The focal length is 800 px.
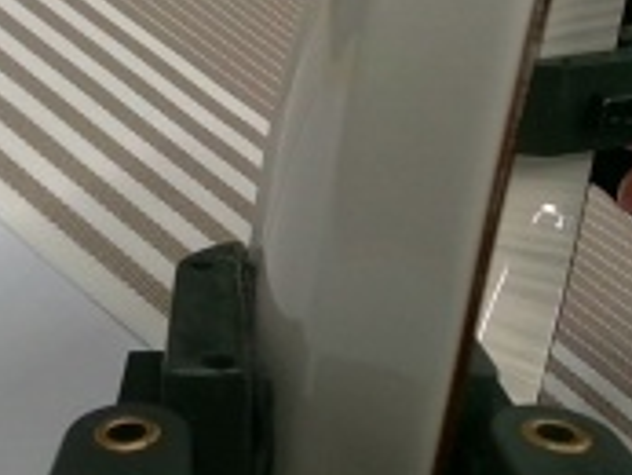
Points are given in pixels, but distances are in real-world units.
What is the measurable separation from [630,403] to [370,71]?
0.33 meters

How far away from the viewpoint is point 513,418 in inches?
3.11

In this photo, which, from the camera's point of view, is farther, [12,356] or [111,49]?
[111,49]

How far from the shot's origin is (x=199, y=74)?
0.38 metres

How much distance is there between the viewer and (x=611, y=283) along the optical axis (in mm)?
421

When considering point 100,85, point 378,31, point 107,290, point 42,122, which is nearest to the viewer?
point 378,31

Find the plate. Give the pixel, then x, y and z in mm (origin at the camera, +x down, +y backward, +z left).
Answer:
(392, 242), at (1, -68, -6)

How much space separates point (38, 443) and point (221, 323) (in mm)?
149

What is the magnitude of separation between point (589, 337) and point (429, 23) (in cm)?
33.7

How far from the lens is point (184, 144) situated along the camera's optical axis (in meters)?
0.34

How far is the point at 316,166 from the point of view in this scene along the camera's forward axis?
0.07 m

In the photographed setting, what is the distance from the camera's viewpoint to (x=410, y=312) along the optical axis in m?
0.07

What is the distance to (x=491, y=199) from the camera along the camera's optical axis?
6.7 centimetres

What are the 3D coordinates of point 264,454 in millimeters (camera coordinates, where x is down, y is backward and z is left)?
(23, -82, 5)

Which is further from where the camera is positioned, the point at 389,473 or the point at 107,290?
the point at 107,290

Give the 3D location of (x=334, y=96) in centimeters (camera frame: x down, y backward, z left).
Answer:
(-1.2, -7.2, -0.1)

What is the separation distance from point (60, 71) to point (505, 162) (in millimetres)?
301

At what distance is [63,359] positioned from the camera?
0.24 metres
